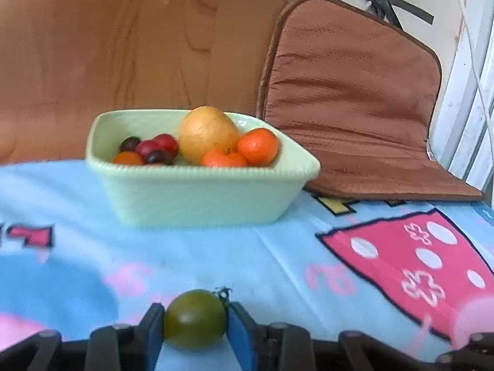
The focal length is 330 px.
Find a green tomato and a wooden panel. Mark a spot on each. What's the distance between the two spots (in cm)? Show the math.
Green tomato: pixel (194, 319), depth: about 13.5 cm
Wooden panel: pixel (14, 39), depth: about 26.4 cm
Gap across the image: about 30.8 cm
Depth gap = 26.4 - 13.5 = 12.9 cm
Straight-line distance = sqrt(gap across the image^2 + depth gap^2) = sqrt(30.8^2 + 12.9^2) = 33.4 cm
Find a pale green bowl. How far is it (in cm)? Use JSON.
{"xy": [192, 199], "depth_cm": 21.7}
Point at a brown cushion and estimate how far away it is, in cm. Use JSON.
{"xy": [353, 106], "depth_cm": 42.0}
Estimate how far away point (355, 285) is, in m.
0.207
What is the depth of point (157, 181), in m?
0.199
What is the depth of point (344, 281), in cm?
20.9
